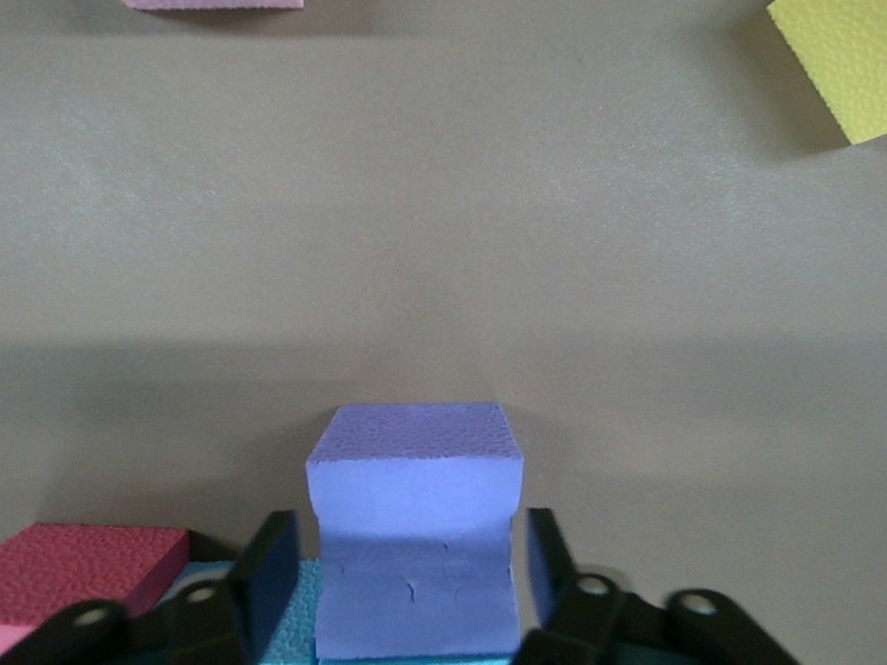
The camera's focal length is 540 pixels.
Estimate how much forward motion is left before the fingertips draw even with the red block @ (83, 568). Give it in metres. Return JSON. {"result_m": 0.014}
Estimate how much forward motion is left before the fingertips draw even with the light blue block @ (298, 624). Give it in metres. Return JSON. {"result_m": 0.011}
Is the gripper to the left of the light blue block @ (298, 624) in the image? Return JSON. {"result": false}
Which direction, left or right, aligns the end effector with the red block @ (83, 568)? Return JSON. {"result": "left"}
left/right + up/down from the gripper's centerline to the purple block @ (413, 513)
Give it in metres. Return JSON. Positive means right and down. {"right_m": 0.002, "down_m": -0.016}
